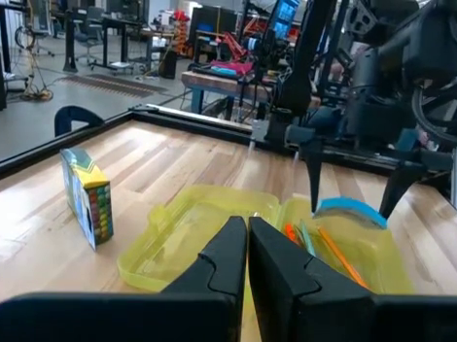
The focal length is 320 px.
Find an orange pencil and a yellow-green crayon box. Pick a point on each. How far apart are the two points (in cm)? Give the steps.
Orange pencil: pixel (347, 265), depth ≈ 36.7 cm
Yellow-green crayon box: pixel (87, 185), depth ≈ 31.3 cm
Difference across the image ≈ 29.6 cm
Depth difference = 36.7 - 31.3 = 5.4 cm
Total distance = √(difference across the image² + depth difference²) = √(29.6² + 5.4²) = 30.1 cm
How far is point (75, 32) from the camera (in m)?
4.434
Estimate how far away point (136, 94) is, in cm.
375.7
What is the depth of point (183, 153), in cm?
61.8
